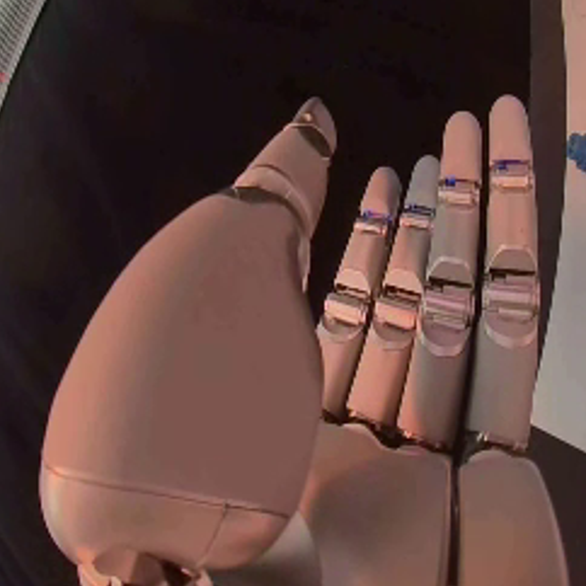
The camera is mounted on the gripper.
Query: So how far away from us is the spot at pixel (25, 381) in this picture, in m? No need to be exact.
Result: 0.82 m
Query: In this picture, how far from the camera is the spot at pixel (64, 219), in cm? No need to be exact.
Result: 78 cm
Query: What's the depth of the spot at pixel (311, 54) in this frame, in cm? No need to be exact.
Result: 62 cm
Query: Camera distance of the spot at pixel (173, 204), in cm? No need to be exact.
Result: 70 cm
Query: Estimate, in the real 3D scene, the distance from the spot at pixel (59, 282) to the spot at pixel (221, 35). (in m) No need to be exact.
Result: 0.69 m
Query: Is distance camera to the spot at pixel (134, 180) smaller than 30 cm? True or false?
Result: false
